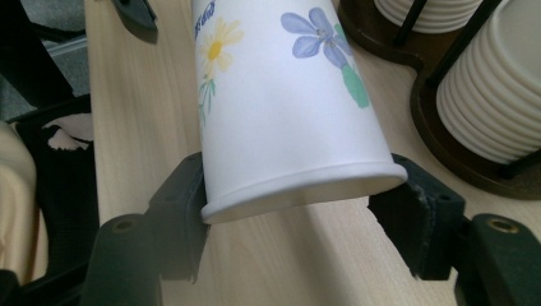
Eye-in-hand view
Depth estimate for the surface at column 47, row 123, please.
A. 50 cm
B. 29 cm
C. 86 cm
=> B
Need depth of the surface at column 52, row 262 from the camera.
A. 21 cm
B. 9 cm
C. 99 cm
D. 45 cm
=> A
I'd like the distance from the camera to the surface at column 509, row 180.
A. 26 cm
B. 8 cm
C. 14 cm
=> C
